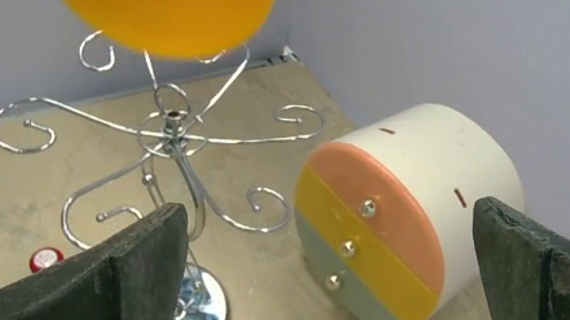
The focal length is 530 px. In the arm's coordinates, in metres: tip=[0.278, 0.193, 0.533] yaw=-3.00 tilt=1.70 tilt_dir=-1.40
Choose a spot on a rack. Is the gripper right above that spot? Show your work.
Rack: pixel (168, 138)
Spot straight below the gripper: below the image
Offset right in the image ≈ -0.091 m
Offset up in the image ≈ 0.215 m
Image right, in the arm's axes = (cos(yaw), sin(yaw)) = (cos(-3.00), sin(-3.00)) = (-0.990, -0.141)
Image up, in the arm's axes = (-sin(yaw), cos(yaw)) = (0.141, -0.990)
Move = offset right × image right + offset up × image up = -0.091 × (-0.990, -0.141) + 0.215 × (0.141, -0.990) = (0.120, -0.200) m
Goal = tip + move = (0.278, 0.193) + (0.120, -0.200) = (0.398, -0.007) m
Distance to move = √(0.120² + (-0.200)²) = 0.233 m
Lined up (within 0.02 m)? 0.233 ≥ 0.02, so no
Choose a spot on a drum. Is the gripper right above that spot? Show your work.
Drum: pixel (418, 209)
Spot straight below the gripper: below the image
Offset right in the image ≈ 0.148 m
Offset up in the image ≈ 0.247 m
Image right, in the arm's axes = (cos(yaw), sin(yaw)) = (cos(-3.00), sin(-3.00)) = (-0.990, -0.141)
Image up, in the arm's axes = (-sin(yaw), cos(yaw)) = (0.141, -0.990)
Move = offset right × image right + offset up × image up = 0.148 × (-0.990, -0.141) + 0.247 × (0.141, -0.990) = (-0.112, -0.265) m
Goal = tip + move = (0.278, 0.193) + (-0.112, -0.265) = (0.166, -0.072) m
Distance to move = √((-0.112)² + (-0.265)²) = 0.288 m
Lined up (within 0.02 m)? 0.288 ≥ 0.02, so no
